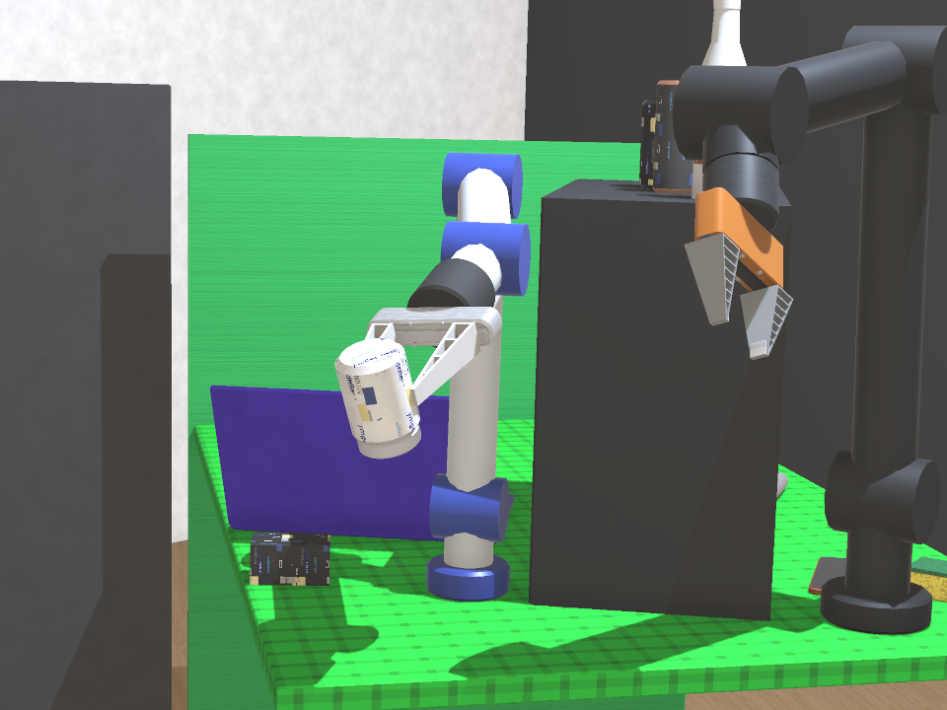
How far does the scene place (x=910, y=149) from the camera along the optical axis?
1813 millimetres

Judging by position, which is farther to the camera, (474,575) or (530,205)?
(530,205)

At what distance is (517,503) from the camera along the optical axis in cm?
245.5

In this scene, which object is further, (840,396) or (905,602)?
(840,396)

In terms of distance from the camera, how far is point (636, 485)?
1.929 m

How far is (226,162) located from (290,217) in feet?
0.471

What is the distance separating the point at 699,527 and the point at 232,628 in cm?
133.4

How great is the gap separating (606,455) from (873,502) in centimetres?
29.8

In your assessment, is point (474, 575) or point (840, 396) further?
point (840, 396)

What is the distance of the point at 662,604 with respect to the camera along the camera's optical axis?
194.5 cm

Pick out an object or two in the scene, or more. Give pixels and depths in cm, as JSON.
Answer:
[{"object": "laptop", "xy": [322, 465], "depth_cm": 219.1}, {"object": "jar", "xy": [379, 397], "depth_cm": 149.8}]

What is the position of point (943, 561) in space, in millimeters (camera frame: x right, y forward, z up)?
(566, 2064, -249)

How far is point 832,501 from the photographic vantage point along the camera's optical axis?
1.912 m

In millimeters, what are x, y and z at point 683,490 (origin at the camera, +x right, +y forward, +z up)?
(235, 1922, -152)

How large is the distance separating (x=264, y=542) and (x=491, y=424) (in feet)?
0.999

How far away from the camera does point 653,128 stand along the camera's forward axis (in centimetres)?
213.3

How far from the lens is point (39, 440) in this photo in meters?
3.142

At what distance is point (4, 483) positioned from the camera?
314.0cm
